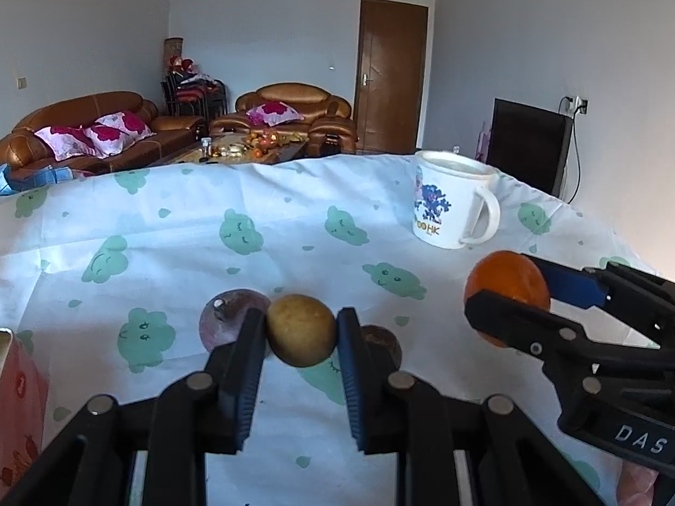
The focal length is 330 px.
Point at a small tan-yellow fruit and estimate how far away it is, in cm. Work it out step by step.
Location: (302, 332)
Edges: (298, 294), (305, 366)
Span in pixels = √((305 − 298)² + (366 − 294)²) = 72 px
Physical span ≈ 2.6 cm
Distance from the camera = focal length × physical span / span in pixels = 330 × 2.6 / 72 = 11.9 cm
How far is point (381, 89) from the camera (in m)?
3.898
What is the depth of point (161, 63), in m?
3.781
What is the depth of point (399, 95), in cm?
390.5
